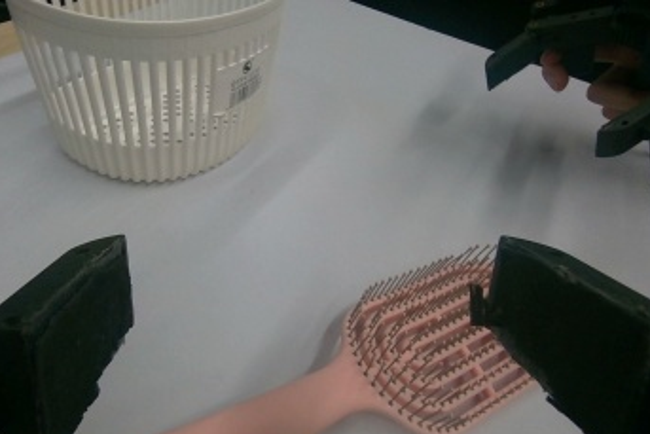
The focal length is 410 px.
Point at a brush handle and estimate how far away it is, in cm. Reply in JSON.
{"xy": [266, 425], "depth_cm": 15.0}
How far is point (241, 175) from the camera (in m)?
0.28
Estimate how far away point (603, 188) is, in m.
0.33
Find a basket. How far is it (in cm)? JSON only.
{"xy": [150, 67], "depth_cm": 19.5}
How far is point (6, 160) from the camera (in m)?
0.25
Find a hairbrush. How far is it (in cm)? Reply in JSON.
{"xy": [421, 368], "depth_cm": 18.7}
